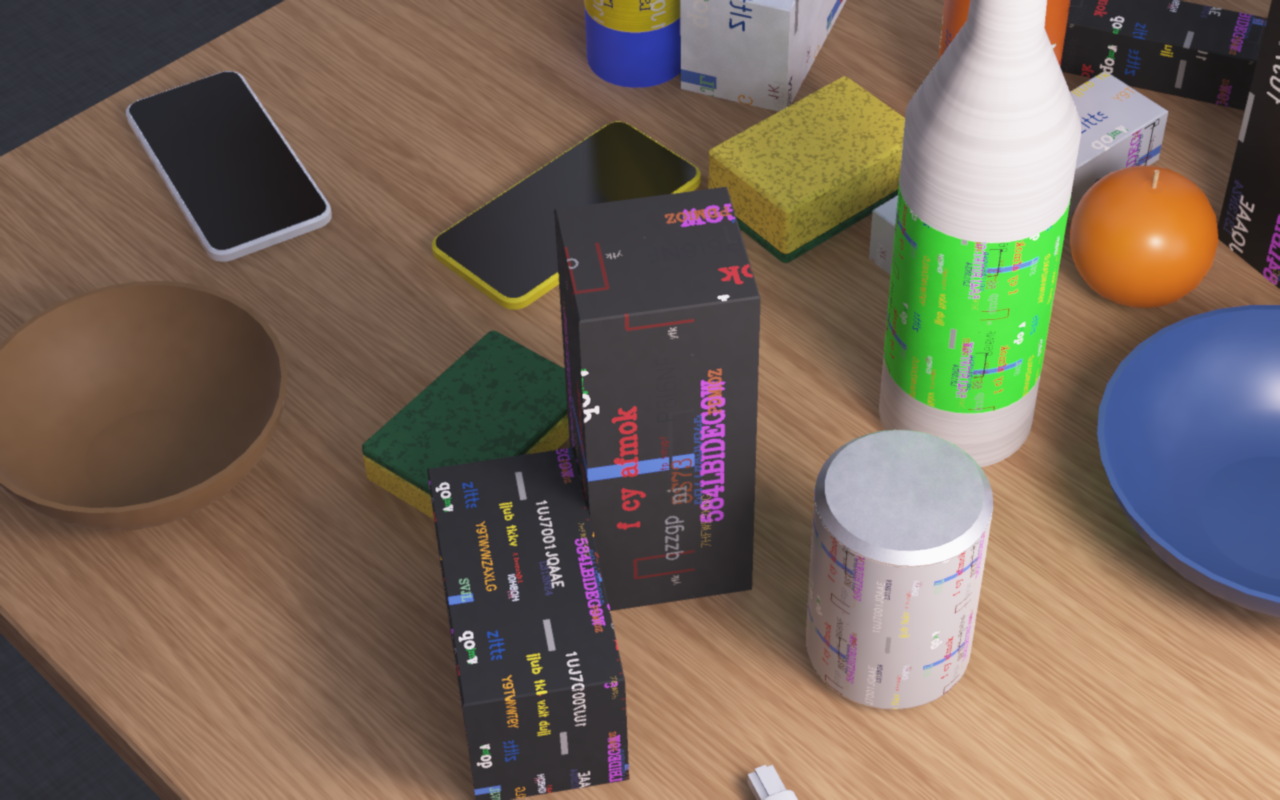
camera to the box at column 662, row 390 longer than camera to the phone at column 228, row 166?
No.
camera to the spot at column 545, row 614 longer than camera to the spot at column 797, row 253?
No.
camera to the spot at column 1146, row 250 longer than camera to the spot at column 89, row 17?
No.
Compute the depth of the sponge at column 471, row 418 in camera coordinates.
41.0 inches.
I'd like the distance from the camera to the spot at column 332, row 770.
36.9 inches.
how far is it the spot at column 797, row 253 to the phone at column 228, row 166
12.6 inches.
